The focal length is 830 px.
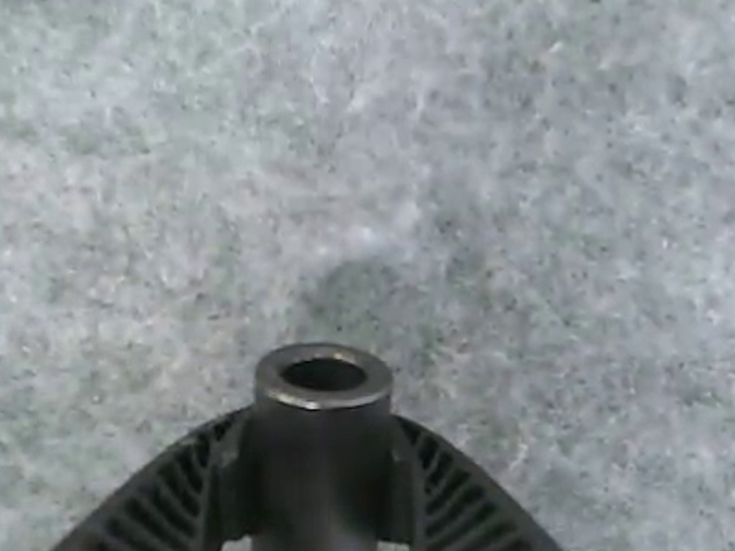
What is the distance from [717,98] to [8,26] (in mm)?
128

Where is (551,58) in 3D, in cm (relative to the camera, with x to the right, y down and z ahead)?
(3.4, -4.0, 15.5)

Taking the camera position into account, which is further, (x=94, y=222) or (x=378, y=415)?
(x=94, y=222)

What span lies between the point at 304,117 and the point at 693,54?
0.247 ft

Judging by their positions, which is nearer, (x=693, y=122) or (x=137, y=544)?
(x=137, y=544)

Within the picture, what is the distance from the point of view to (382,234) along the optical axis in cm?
14.8

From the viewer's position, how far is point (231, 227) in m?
0.145

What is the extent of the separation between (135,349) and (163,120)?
4.0cm

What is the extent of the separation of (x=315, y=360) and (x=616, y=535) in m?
0.070

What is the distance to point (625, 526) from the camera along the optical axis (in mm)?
150

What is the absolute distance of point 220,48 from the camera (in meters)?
0.147

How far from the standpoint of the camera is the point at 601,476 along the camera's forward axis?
0.493 feet

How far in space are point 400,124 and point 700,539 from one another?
3.72 inches

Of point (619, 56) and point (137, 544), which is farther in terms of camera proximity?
point (619, 56)

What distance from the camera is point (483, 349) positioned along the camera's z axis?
149 millimetres

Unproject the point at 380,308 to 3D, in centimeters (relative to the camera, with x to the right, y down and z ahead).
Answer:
(0.2, 0.6, 14.7)

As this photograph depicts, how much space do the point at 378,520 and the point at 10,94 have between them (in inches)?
3.66

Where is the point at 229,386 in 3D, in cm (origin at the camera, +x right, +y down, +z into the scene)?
(-2.4, 1.9, 14.2)

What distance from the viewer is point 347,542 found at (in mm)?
115

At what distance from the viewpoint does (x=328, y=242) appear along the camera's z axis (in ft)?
0.482

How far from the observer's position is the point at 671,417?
0.153 m
